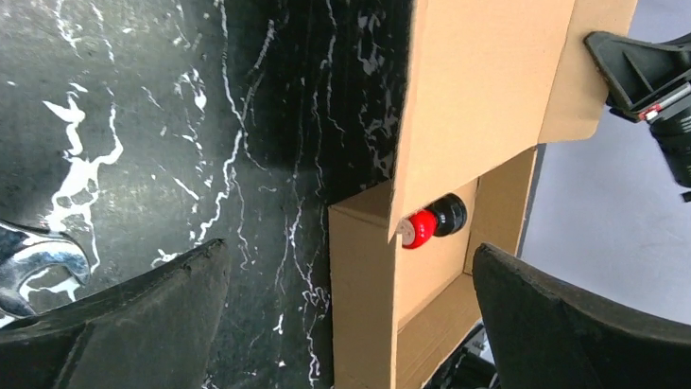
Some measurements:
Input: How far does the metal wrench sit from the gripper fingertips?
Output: 13 cm
